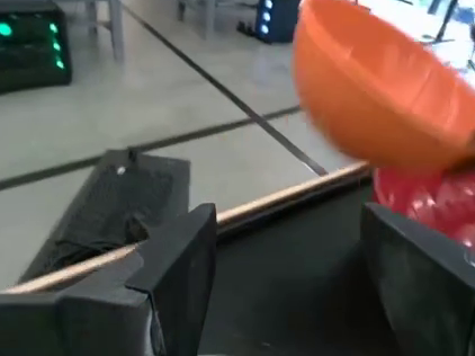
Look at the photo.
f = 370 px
Only counting the approach direction, the orange bowl at (x=418, y=125) is forward of the fingertip plane by seventeen centimetres.
With the gripper as reference, the orange bowl at (x=418, y=125) sits to the right.
